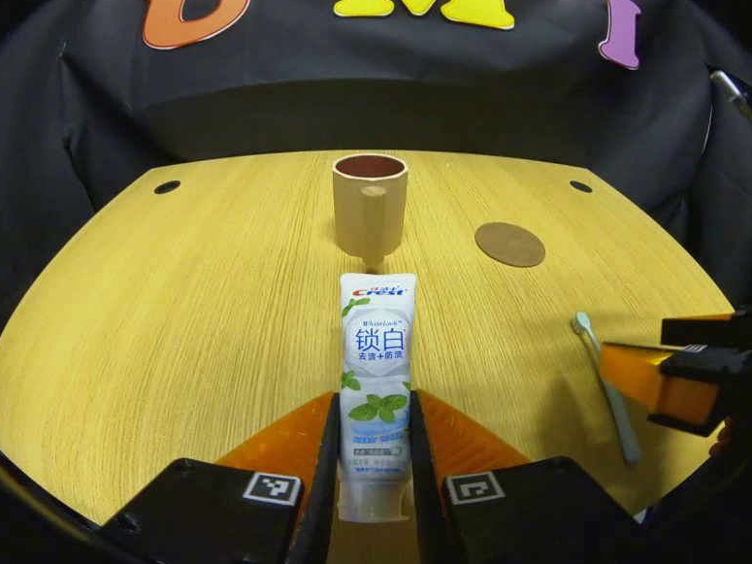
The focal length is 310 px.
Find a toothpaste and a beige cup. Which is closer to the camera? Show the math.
Toothpaste: pixel (376, 295), depth ≈ 14.2 cm
Beige cup: pixel (376, 166), depth ≈ 31.2 cm
Comparison: 14.2 < 31.2
Answer: toothpaste
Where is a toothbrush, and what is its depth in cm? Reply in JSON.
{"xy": [621, 423], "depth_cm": 16.6}
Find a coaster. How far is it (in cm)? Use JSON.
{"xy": [509, 244], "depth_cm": 34.8}
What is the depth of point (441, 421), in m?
0.112
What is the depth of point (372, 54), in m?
0.425
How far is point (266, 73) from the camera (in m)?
0.429
